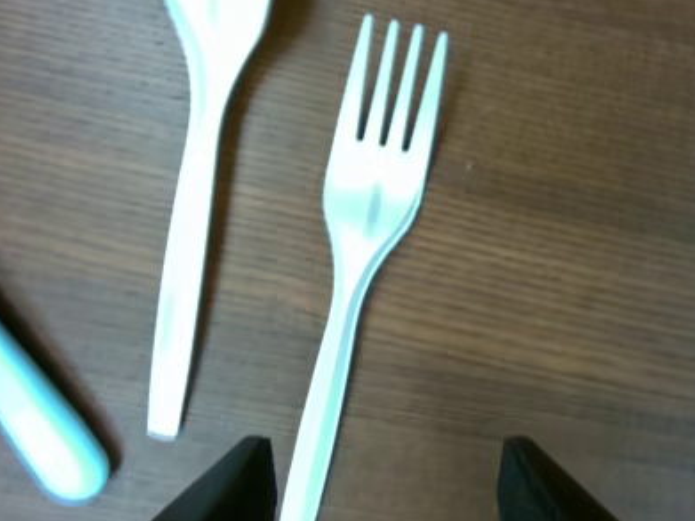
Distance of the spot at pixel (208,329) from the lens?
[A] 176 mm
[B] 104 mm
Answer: A
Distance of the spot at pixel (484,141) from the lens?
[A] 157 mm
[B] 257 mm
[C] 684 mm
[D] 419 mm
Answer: A
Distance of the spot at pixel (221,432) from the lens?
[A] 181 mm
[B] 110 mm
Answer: A
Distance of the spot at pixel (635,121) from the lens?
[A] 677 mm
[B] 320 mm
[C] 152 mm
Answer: C
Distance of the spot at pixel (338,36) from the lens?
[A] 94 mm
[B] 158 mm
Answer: B
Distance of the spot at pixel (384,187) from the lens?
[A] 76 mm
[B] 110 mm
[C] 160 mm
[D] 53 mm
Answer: C
